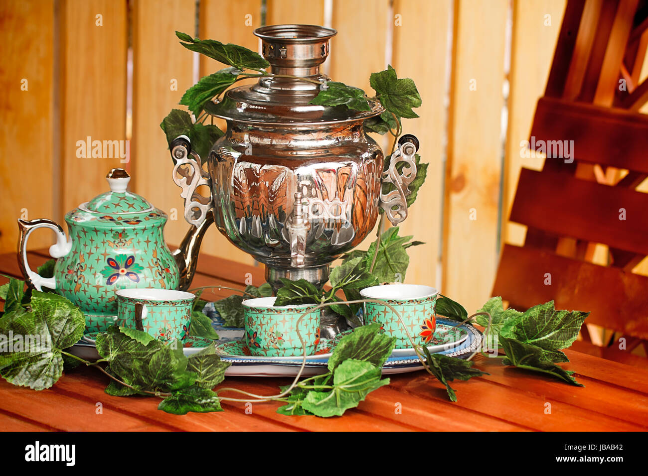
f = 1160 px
Measured side to side, is the teapot at <111, 251> larger than 0.42 m?
No
the turquoise teacup at <407, 309> broader than 0.04 m
Yes
Check whether the width of the samovar crown at <295, 48> is under 0.05 m.
No
